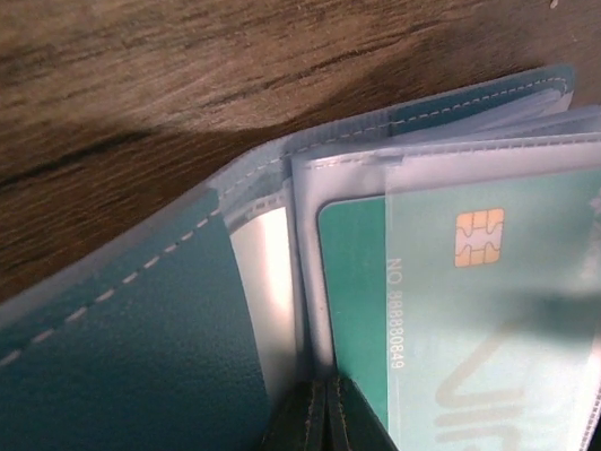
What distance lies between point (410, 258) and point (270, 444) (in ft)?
0.126

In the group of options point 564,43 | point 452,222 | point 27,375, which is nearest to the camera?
point 27,375

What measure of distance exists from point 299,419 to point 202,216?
0.037 metres

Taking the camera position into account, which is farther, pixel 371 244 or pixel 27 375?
pixel 371 244

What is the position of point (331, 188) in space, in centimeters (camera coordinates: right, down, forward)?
(0.5, -0.6, 7.2)

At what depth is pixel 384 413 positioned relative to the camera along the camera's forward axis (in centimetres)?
9.5

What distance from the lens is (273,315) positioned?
7.9 centimetres

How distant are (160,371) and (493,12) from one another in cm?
9.1

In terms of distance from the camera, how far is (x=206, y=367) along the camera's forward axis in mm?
66

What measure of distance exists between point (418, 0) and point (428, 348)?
6.5 cm

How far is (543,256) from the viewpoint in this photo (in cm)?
7.8

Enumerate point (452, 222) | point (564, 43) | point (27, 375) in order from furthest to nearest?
point (564, 43) → point (452, 222) → point (27, 375)

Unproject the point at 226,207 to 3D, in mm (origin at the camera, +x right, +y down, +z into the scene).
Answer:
(-11, -3, 69)

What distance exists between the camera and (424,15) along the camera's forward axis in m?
0.081

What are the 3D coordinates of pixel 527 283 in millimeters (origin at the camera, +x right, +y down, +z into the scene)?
(43, 11, 81)

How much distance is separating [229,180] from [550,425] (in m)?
0.093

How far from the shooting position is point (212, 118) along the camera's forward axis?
66mm

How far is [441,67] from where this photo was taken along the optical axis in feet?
0.285

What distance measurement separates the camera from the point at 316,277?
0.260 ft

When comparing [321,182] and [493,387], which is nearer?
[321,182]

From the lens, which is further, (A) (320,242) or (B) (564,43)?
(B) (564,43)

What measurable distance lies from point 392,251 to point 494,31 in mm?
54

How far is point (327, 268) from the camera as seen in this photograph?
7.8 cm
